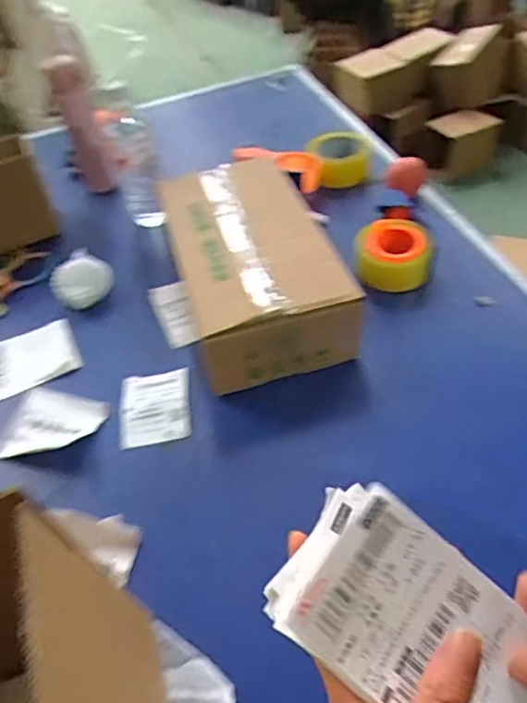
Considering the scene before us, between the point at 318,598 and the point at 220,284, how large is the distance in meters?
0.468

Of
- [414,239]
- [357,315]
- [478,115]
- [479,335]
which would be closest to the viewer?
[357,315]

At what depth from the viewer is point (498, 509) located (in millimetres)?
554

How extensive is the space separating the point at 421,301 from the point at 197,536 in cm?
43.5

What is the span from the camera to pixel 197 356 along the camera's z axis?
70.3cm

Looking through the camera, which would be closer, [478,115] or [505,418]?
[505,418]

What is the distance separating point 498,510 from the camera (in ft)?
1.814

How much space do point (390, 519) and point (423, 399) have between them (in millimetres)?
407

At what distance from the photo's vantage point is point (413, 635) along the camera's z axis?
0.246 m

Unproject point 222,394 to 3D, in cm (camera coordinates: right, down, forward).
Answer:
(-5.0, 5.2, 66.4)

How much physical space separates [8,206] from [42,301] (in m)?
0.211

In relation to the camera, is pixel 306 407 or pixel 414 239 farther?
pixel 414 239

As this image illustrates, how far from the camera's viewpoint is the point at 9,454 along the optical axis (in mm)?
640

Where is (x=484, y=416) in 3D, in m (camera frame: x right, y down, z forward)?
(0.250, 0.074, 0.621)

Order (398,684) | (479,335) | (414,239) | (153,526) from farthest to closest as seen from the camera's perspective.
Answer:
(414,239) → (479,335) → (153,526) → (398,684)

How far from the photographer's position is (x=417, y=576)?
0.255 metres

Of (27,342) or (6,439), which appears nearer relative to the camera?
(6,439)

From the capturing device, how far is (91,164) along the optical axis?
1036 mm

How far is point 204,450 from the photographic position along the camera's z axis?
62.2cm

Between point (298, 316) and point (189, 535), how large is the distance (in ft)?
0.863

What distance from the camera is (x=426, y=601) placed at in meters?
0.254

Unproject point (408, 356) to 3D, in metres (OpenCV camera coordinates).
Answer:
(0.182, 0.006, 0.687)

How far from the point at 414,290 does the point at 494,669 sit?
0.582 meters
